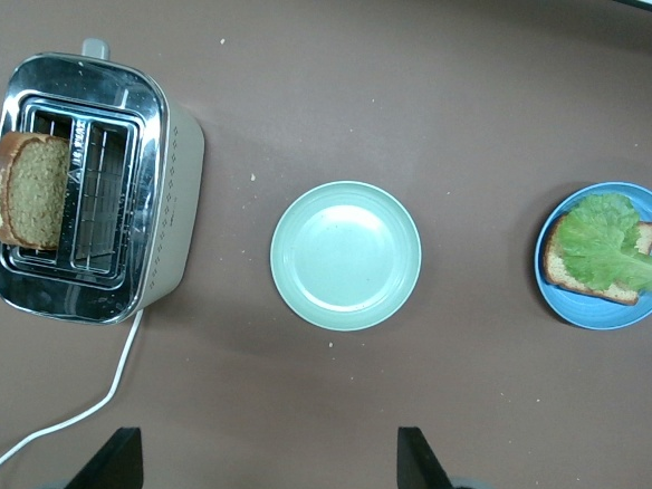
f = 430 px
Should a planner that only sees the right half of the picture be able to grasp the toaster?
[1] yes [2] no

2

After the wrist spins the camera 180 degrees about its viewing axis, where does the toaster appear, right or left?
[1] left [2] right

2

